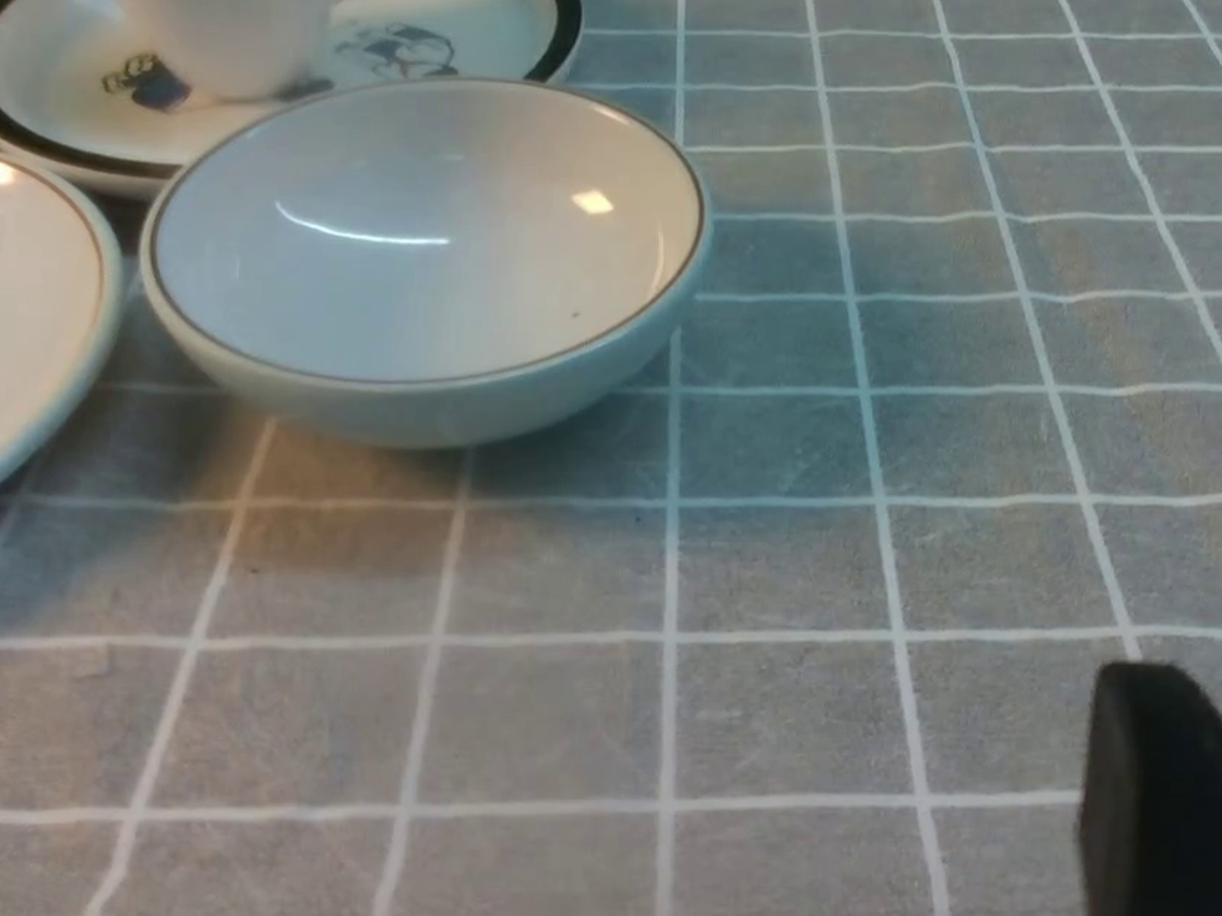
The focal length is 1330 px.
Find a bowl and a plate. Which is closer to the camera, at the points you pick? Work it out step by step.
Bowl: pixel (427, 249), depth: about 36.1 cm
Plate: pixel (459, 2), depth: about 48.0 cm
Depths: 36.1 < 48.0
Closer: bowl
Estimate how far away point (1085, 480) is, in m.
0.33
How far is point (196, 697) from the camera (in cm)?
26.9
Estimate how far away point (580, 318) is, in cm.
34.8
